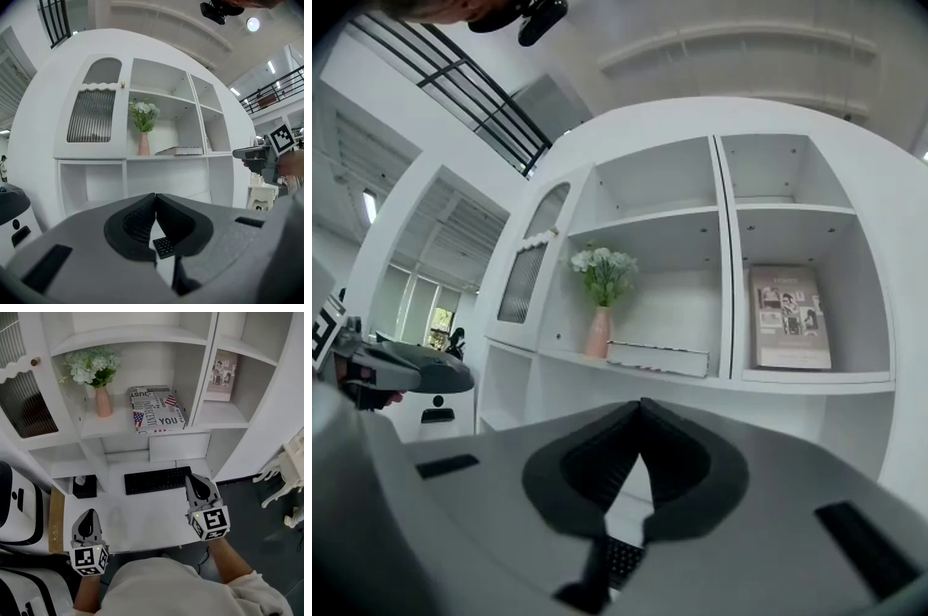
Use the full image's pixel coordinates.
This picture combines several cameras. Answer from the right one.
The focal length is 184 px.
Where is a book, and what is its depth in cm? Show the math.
Position in the image: (659, 357)
Edges: (608, 354), (707, 365)
Size in the image = sqrt((707 - 608)^2 + (365 - 354)^2) = 100 px
Actual size: about 15.9 cm
Depth = focal length * actual size / size in the image = 184 * 15.9 / 100 = 29.3 cm
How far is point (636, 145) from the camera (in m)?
0.858
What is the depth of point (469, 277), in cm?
350.6
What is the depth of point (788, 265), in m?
0.418
